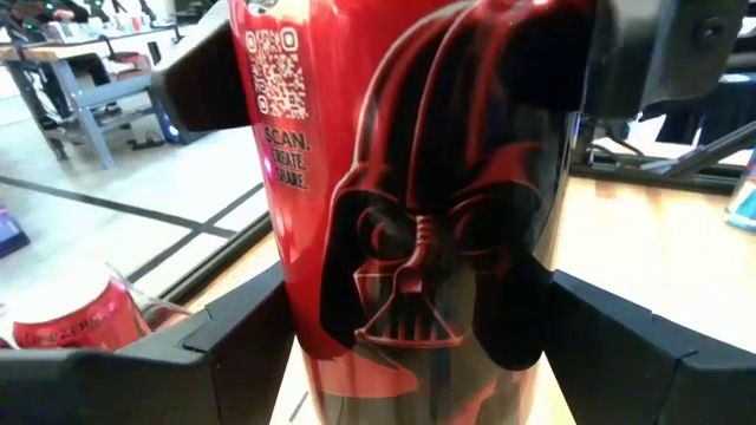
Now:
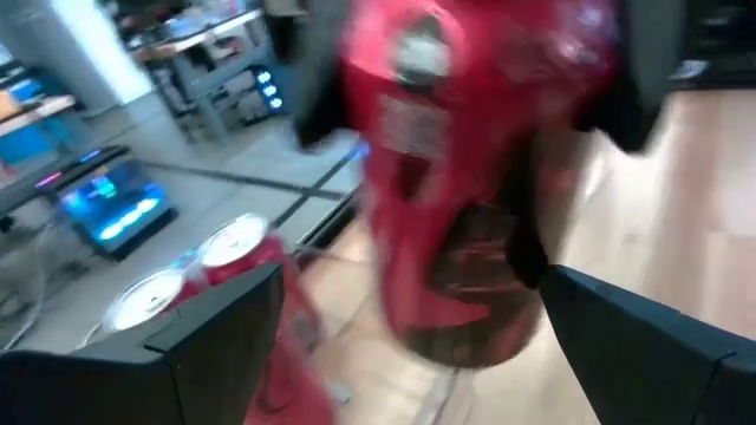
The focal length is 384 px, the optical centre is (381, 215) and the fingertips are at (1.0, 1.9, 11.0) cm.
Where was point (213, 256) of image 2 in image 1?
[43, 306]
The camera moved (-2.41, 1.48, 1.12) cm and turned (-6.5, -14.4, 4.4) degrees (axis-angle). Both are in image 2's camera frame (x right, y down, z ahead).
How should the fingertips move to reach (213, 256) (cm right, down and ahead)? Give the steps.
In image 1: (43, 306)
Lens distortion: small, but the point shifts too little to triangulate reliably
Depth ≈ 28.3 cm
Right of the camera = (x - centre x) * depth / focal length = (213 - 381) * 28.3 / 384 = -12.4 cm
Down from the camera = (y - centre y) * depth / focal length = (256 - 215) * 28.3 / 384 = 3.0 cm
Offset = (right, down, depth) - fingertips = (-12.4, 3.0, 28.3) - (1.0, 1.9, 11.0) = (-13.4, 1.1, 17.3) cm
Would the fingertips close on that exact spot? no
